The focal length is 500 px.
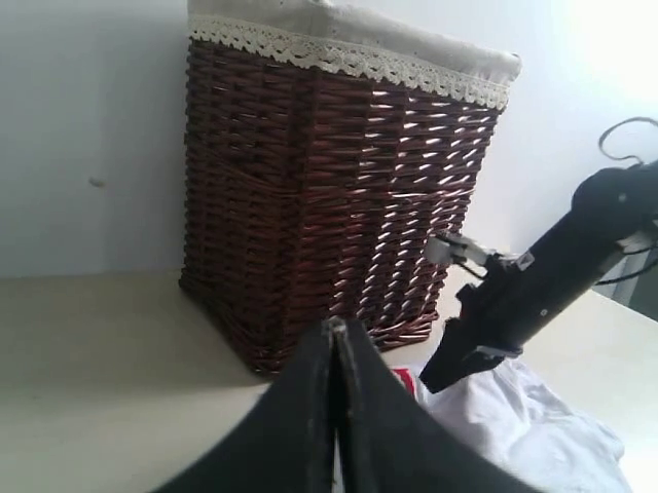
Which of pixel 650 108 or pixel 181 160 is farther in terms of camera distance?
pixel 650 108

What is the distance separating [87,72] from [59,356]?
30.7cm

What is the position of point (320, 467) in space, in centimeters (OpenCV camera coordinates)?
(-0.1, 3.1, 6.5)

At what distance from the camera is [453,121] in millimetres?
538

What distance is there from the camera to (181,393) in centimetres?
47.5

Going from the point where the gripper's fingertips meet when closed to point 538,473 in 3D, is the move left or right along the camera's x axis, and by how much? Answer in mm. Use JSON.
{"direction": "right", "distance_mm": 167}

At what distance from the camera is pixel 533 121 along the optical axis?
0.977 m

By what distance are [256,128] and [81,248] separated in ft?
1.055

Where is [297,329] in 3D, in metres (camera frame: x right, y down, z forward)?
(-0.030, 0.107, 0.513)

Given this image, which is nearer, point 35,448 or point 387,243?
point 35,448

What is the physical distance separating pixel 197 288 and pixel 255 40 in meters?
0.317

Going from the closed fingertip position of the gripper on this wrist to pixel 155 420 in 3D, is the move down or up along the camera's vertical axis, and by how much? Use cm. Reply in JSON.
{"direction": "down", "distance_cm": 13.7}

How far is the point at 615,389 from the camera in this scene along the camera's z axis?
644mm

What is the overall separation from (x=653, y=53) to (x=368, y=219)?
918 millimetres

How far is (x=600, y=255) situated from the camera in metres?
0.403

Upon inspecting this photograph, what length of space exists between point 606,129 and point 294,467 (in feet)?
4.029

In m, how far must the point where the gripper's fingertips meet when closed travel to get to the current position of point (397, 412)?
0.043

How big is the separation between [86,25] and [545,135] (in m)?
0.833

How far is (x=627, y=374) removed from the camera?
69.0cm

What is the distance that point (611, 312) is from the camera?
90.4 cm

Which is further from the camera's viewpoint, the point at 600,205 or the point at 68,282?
the point at 68,282

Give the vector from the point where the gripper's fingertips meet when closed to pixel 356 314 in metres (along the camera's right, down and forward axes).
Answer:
(0.030, 0.069, 0.440)

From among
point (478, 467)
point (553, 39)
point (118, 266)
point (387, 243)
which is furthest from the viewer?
point (553, 39)

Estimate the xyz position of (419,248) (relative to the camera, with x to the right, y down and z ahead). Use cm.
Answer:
(10.9, 2.9, 59.2)

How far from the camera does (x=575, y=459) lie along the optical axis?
435 mm

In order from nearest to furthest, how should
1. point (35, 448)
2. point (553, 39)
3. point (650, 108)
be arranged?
point (35, 448) → point (553, 39) → point (650, 108)

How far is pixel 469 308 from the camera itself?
1.540ft
